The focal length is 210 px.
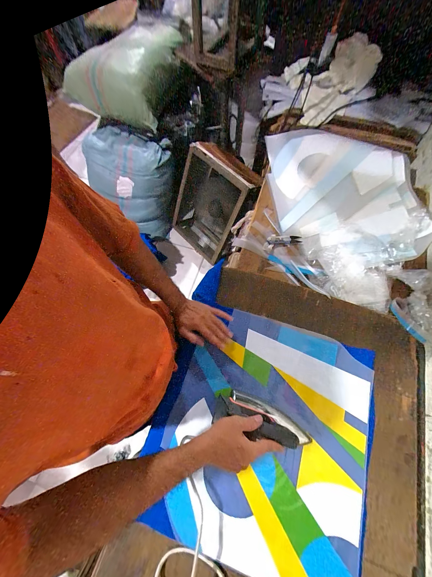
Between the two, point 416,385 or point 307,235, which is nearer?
point 416,385

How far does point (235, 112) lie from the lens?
5.356 ft

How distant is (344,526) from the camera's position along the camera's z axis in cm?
44.4

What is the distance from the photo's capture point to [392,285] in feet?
2.200

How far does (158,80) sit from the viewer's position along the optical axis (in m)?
1.077

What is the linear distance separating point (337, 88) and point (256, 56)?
53.8cm

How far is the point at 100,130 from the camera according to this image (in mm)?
1236

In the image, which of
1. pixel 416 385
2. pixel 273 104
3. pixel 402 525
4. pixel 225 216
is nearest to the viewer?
pixel 402 525

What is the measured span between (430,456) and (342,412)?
0.238 m

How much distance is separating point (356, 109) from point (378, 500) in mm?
1390

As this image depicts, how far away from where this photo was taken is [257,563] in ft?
1.379

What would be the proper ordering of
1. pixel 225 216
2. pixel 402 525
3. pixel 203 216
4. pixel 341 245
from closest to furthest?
1. pixel 402 525
2. pixel 341 245
3. pixel 225 216
4. pixel 203 216

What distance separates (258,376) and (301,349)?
14.3 centimetres

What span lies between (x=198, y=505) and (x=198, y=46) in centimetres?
183.5

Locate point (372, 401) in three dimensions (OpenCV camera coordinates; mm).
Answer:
(399, 289, 535)

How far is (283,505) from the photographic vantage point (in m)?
0.457

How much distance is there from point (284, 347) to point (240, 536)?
403mm

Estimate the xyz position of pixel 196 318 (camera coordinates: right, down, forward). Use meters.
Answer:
(-0.051, 0.077, 0.542)

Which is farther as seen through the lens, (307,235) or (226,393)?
(307,235)

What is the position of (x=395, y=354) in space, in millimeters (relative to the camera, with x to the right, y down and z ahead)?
(494, 181, 575)

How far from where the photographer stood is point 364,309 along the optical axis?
608 millimetres

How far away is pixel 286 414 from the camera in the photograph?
0.519 metres

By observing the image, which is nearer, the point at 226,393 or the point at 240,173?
the point at 226,393
